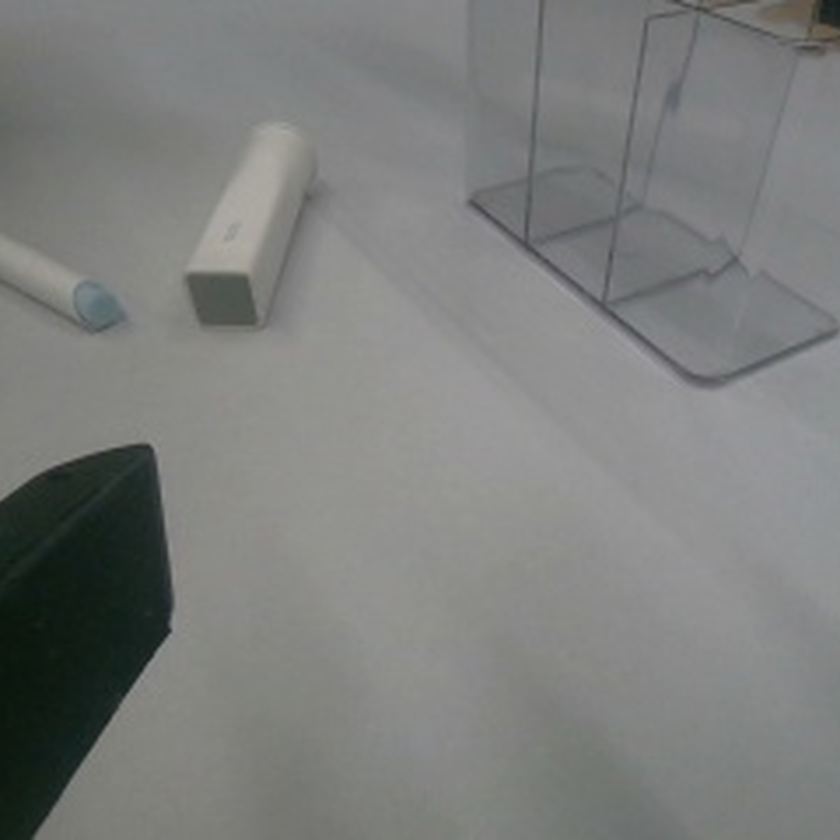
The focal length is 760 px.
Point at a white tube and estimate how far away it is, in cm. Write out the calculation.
Pixel: (236, 264)
Opposite edges: (214, 213), (290, 239)
Apparent size = √((290 - 214)² + (239 - 213)²) = 80 px
True size ≈ 2.3 cm
Depth = focal length × true size / apparent size = 760 × 2.3 / 80 = 21.8 cm
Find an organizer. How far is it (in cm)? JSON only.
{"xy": [694, 141], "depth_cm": 17.2}
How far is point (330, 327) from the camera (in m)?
0.219
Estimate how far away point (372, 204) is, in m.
0.275
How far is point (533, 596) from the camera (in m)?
0.153
